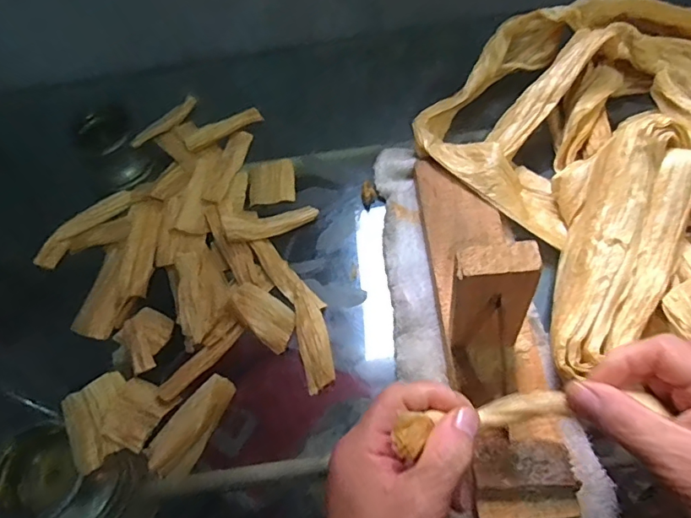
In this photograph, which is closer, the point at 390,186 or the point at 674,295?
the point at 674,295

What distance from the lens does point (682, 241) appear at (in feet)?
1.133

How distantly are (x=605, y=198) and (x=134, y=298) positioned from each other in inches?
14.21

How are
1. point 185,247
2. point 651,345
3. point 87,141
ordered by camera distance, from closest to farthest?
point 651,345
point 185,247
point 87,141

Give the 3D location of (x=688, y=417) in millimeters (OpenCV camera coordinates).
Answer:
(165, 76, 245)

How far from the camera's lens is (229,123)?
0.500 meters

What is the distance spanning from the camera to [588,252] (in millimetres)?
346

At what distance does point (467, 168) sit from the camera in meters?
0.415

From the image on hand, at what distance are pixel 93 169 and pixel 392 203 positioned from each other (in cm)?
33.4

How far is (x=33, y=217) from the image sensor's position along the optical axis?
64.9 cm

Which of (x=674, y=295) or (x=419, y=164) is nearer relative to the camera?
(x=674, y=295)

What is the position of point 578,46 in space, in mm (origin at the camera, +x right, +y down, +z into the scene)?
(199, -182, 436)

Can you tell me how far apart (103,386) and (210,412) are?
0.293ft

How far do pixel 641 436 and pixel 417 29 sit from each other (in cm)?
48.4

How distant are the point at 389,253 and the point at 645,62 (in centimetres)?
30.6

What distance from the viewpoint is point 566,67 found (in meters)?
0.432

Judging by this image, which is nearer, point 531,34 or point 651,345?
point 651,345

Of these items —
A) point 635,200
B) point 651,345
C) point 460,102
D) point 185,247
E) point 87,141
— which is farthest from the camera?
point 87,141

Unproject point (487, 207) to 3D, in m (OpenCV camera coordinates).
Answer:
(0.113, -0.041, 0.404)

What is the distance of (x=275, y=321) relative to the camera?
1.259 ft

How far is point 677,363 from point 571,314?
8.8 cm

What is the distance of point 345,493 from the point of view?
251 mm

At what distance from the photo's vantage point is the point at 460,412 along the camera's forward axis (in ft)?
0.869
